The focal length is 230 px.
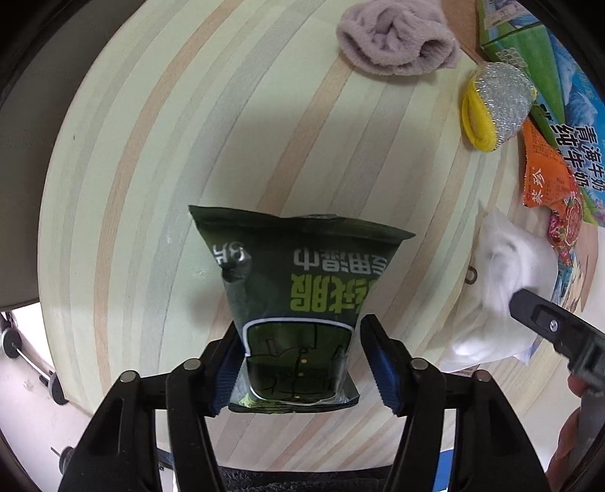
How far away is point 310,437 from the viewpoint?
0.167 m

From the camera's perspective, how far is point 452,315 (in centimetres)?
14.6

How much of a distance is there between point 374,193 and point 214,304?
10.6 cm

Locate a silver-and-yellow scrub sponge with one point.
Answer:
(495, 102)

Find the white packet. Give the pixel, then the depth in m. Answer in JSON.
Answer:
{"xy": [499, 287], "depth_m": 0.121}

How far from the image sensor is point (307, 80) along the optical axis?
0.095 metres

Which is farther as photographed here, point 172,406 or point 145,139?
point 145,139

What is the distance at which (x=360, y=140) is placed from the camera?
107mm

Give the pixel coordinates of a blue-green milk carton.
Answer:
(548, 76)

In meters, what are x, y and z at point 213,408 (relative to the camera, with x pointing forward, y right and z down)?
(0.061, -0.030, 0.050)

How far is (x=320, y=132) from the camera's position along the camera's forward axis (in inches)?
4.10

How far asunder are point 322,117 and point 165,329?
0.495 feet

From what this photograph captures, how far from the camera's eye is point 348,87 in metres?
0.098

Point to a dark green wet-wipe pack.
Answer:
[294,299]

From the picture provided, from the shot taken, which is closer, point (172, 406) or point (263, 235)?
point (172, 406)

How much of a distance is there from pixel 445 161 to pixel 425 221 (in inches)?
1.65

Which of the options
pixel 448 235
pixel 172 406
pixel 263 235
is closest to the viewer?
pixel 172 406

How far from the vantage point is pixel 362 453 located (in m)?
0.195

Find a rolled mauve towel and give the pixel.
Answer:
[396,38]

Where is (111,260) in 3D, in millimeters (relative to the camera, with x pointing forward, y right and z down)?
(105, -116, 1)

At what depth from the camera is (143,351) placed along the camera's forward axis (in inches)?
4.88

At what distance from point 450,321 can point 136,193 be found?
0.224m
